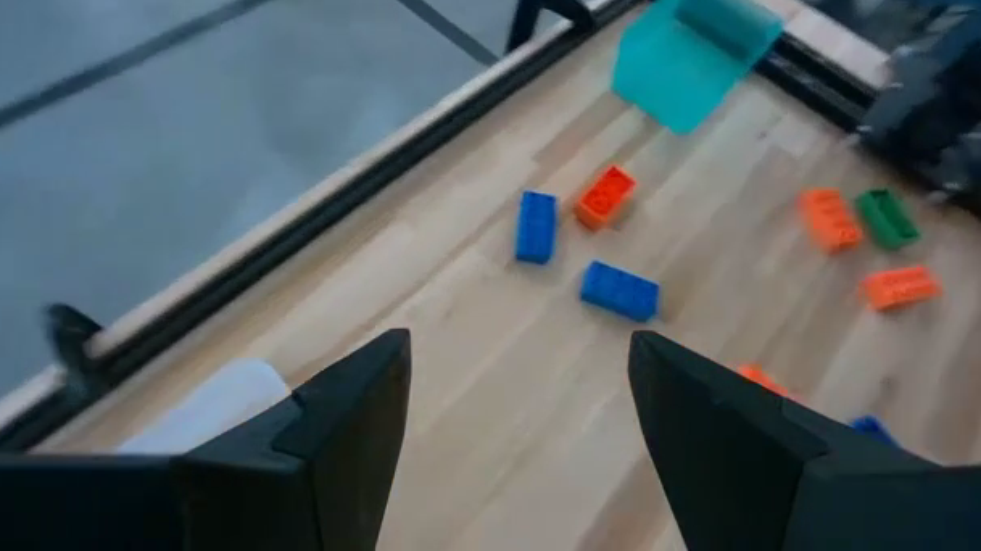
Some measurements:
**Question:** If I rotate the picture 270 degrees clockwise, is the gripper above or below the blue brick at (616, 290)?
A. above
B. below
**Answer:** B. below

**Question:** Shifting the gripper to the camera's right: is that moving closer to the red-orange block at (601, 202)?
A. yes
B. no
**Answer:** A. yes

